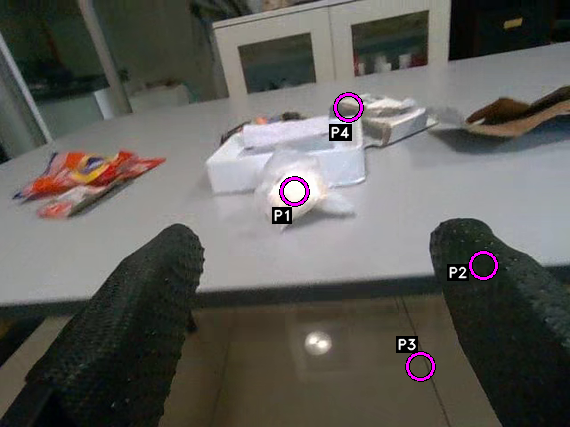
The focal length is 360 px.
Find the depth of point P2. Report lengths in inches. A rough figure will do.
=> The depth is 3 in.
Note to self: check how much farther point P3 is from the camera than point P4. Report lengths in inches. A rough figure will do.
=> Point P3 sits 19 in further back.
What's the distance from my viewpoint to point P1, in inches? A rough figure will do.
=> Estimated at 11 in.
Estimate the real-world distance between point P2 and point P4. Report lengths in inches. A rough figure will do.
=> Around 15 in.
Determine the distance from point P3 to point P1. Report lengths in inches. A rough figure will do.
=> Estimated: 33 in.
